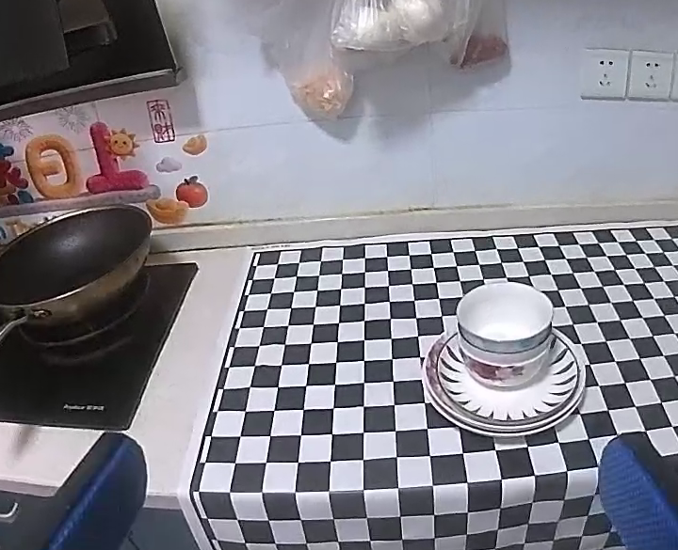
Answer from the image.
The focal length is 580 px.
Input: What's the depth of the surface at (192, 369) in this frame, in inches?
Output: Approximately 34.3 in
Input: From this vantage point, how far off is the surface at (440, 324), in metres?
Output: Approximately 0.895 m
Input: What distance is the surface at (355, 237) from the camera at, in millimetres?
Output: Approximately 1142 mm
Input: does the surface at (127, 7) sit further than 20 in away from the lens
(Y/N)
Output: Y
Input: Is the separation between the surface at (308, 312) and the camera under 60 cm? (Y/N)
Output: N
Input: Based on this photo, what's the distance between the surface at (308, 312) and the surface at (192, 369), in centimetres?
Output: Approximately 21.4 cm
